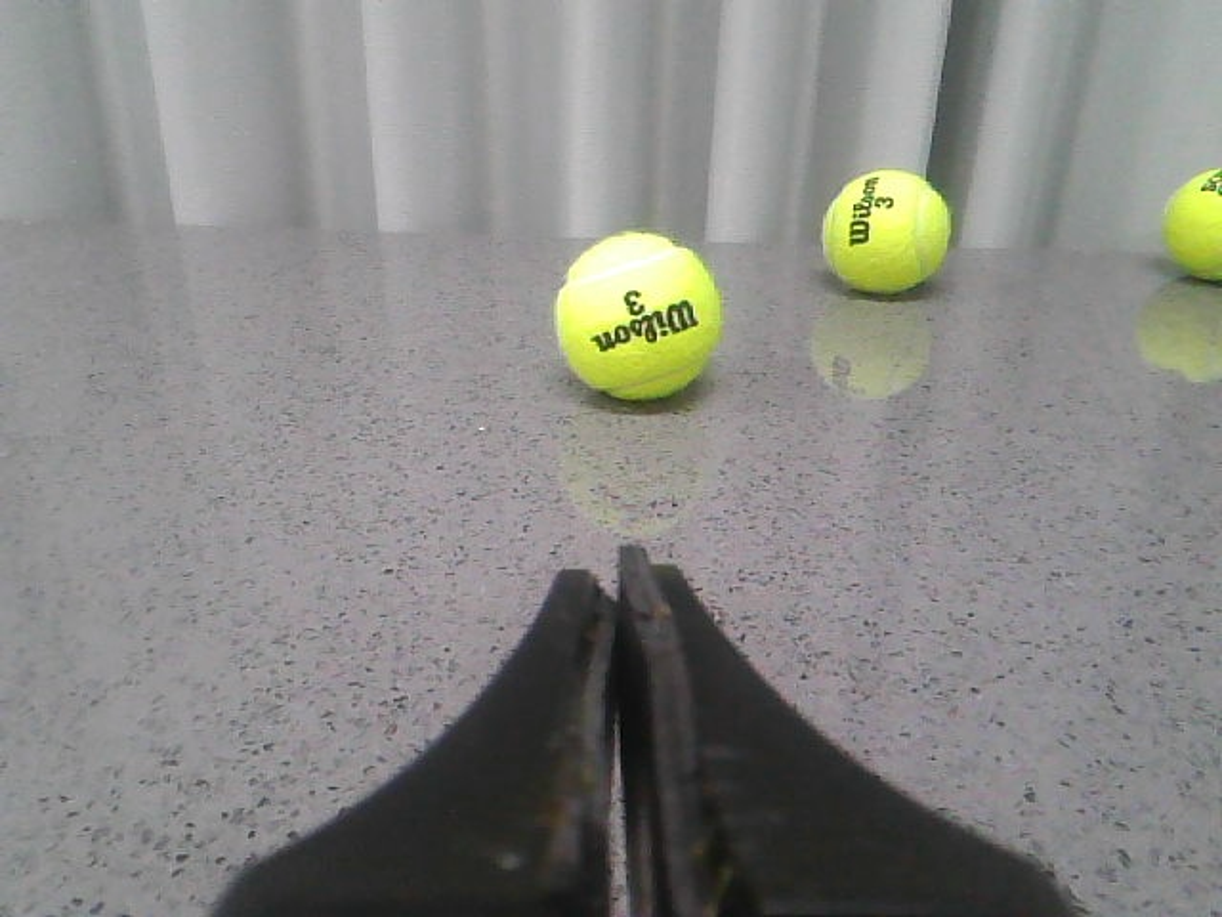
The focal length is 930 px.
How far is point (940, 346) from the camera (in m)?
0.459
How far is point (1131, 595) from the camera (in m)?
0.270
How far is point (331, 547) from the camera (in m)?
0.289
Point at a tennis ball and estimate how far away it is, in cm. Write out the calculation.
Location: (638, 316)
Endpoints: (554, 316), (722, 316)
Size in pixels = 722 - 554 = 168 px
Physical size ≈ 6.8 cm
Depth = focal length * physical size / size in pixels = 930 * 6.8 / 168 = 37.6 cm
